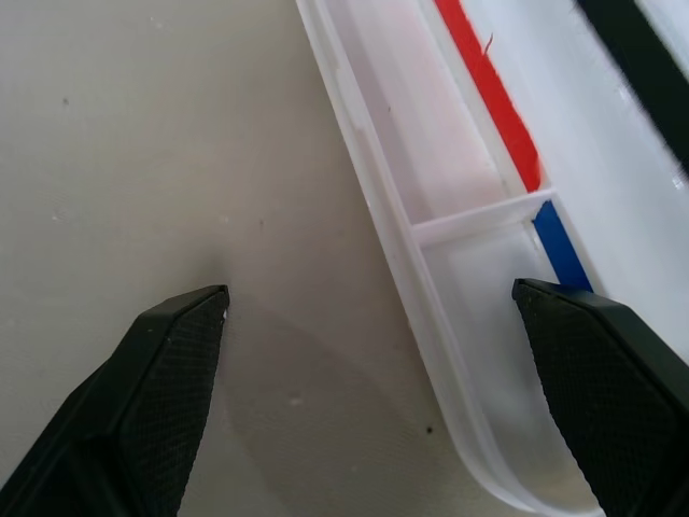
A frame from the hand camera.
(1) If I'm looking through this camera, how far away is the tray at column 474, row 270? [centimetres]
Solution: Around 10.5 centimetres.
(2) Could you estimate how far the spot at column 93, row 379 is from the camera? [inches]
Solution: Around 2.5 inches.
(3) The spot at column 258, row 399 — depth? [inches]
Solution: Around 3.9 inches.
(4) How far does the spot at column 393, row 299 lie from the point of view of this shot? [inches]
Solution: Around 4.2 inches.
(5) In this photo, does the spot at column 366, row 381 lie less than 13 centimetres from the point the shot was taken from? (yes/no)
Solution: Yes.
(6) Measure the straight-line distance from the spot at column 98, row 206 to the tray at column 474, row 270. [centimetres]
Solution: Around 10.5 centimetres.
